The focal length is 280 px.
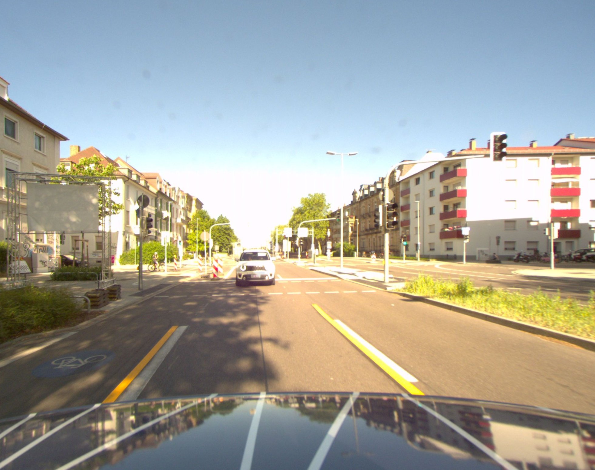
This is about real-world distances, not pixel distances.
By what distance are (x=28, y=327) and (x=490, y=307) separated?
1035 centimetres

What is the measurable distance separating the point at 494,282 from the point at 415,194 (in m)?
36.5

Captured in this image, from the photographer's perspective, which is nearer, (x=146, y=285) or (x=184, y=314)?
(x=184, y=314)

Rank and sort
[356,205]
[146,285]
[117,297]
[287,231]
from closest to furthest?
[117,297] → [146,285] → [287,231] → [356,205]

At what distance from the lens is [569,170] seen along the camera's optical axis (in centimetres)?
4168

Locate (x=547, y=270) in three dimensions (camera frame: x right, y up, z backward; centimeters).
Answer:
(1925, -291, -2418)

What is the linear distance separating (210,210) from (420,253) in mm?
50171

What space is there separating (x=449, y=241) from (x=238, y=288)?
3820 centimetres

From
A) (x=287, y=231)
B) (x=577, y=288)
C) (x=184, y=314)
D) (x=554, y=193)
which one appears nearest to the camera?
(x=184, y=314)

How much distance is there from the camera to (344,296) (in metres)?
10.1

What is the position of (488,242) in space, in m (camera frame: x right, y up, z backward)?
(24.92, -1.27, -40.33)

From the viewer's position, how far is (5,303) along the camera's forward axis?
16.5 ft

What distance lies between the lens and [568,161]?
43057 millimetres

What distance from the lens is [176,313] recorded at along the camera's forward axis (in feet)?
23.8

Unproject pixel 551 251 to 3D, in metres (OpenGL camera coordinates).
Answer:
(34.12, -2.48, -42.53)

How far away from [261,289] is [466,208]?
3761 centimetres

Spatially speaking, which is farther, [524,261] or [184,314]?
[524,261]

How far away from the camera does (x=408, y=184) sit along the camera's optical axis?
54.3 meters

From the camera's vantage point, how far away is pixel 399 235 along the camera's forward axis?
54111mm

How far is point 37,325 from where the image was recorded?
509cm

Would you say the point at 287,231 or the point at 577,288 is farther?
the point at 287,231

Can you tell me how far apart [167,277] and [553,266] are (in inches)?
1305

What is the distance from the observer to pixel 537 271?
23498 mm
